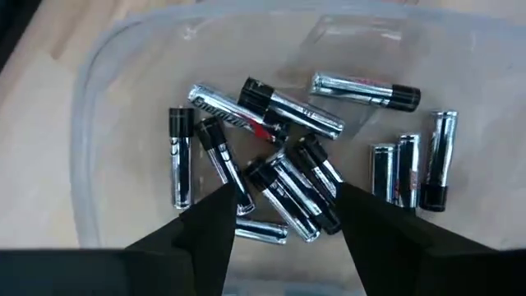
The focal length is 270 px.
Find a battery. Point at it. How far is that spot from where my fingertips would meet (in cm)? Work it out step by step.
Where the fingertips would meet: at (289, 197), depth ≈ 11.0 cm
Battery: at (397, 97), depth ≈ 11.4 cm
Ahead = object depth − fingertip depth = 11.4 − 11.0 = 0.4 cm
Right of the fingertips ≈ 4.7 cm
Down from the fingertips ≈ -4.2 cm
Total distance = √(ahead² + right² + down²) = √(0.4² + 4.7² + (-4.2)²) = 6.3 cm
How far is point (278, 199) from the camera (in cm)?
12.2
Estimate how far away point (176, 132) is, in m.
0.122
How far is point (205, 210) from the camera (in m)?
0.079
